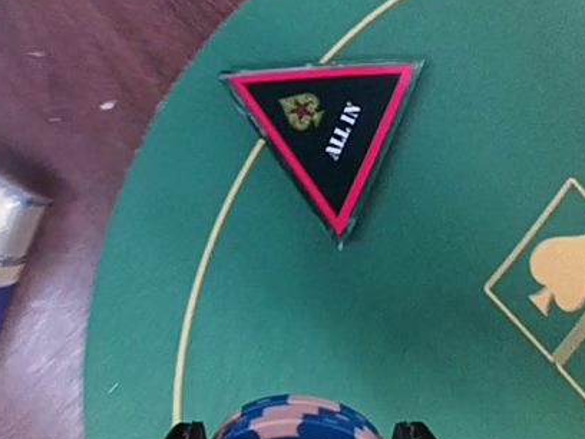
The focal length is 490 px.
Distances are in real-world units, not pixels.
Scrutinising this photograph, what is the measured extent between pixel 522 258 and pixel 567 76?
7.4 cm

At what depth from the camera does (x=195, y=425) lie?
0.094 metres

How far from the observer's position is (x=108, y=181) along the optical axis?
0.161m

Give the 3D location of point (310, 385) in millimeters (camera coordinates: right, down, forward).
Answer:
(6, 56, 158)

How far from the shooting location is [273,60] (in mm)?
161

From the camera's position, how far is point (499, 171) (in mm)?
162

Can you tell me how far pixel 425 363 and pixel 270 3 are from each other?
0.138 meters

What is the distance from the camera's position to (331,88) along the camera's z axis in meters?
0.151

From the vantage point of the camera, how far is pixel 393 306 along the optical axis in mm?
160

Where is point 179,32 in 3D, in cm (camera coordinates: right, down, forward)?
(-4.1, -6.7, 16.3)

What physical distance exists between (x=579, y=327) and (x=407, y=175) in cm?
9.0

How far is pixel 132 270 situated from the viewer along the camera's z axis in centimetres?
15.9

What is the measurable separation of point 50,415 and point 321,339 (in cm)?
10.6

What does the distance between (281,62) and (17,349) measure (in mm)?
143

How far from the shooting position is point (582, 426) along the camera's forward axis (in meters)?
0.159

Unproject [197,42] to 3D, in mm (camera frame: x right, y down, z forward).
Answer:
(-34, -63, 163)

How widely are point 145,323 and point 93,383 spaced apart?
0.102 feet

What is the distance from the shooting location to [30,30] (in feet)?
0.532
